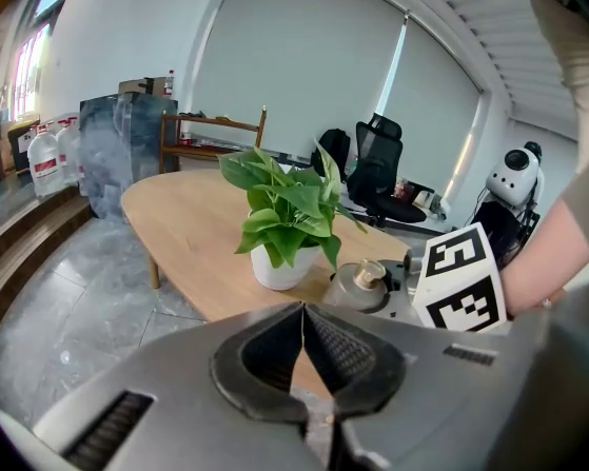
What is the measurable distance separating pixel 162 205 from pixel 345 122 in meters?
1.654

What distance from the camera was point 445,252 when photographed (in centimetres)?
11.3

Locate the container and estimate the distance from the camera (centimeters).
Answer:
(361, 283), 16.9 centimeters

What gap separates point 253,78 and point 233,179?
1556 millimetres

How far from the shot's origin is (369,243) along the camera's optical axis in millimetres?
438

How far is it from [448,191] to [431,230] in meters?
0.708

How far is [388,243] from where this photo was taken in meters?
0.467

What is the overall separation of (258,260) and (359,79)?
1881mm

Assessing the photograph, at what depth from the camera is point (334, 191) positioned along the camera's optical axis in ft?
0.577

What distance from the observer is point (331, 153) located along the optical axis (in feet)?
4.512

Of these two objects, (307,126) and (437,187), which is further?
(437,187)

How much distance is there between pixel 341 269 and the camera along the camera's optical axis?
193 mm

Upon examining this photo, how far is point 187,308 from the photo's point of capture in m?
0.601

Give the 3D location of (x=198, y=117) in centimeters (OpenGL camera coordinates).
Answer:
(-63.6, 75.4, -79.9)

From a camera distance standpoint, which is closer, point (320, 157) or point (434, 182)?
point (320, 157)

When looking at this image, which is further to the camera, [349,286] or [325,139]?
[325,139]

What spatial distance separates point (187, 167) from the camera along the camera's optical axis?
1.207 m

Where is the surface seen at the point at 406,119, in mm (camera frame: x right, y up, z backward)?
(1270, 1315, -1312)
